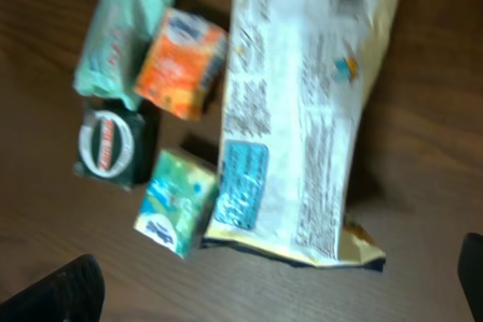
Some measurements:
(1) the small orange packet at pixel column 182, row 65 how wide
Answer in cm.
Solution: 5.4 cm
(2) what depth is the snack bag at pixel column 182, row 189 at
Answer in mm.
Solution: 267 mm from the camera.
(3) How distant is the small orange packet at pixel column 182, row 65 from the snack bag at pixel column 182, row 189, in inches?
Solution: I get 3.7 in.
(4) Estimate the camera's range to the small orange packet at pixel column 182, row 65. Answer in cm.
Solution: The small orange packet at pixel column 182, row 65 sits about 25.8 cm away.
